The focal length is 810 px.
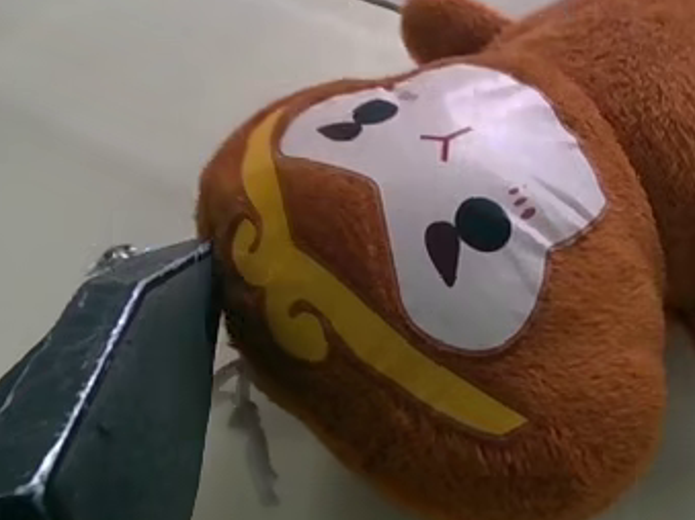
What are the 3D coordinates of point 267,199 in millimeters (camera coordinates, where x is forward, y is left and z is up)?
(94, 9, 7)

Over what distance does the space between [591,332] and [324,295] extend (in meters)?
0.030

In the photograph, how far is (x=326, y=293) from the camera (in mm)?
93

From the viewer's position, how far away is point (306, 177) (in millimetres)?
97

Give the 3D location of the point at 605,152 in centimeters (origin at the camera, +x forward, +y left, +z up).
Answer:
(9.2, -3.0, 1.3)

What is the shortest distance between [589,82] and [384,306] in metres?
0.038

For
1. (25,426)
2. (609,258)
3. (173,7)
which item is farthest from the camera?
(173,7)

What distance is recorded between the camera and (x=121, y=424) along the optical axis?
0.234ft

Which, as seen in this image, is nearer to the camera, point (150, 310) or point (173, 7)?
point (150, 310)

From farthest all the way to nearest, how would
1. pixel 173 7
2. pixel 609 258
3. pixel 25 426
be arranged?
pixel 173 7 > pixel 609 258 > pixel 25 426

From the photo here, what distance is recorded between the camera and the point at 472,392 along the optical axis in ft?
0.289

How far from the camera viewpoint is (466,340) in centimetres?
8.9

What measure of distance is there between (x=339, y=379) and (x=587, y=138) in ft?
0.128

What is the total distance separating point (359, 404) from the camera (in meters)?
0.092

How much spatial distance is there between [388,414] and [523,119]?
39 millimetres

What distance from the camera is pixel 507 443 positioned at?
0.086 meters

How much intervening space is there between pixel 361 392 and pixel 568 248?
0.094 ft

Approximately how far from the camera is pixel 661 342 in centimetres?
9.3

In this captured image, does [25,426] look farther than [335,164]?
No

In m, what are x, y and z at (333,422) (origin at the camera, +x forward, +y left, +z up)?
(0.096, 0.001, -0.019)

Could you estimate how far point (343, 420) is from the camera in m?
0.095
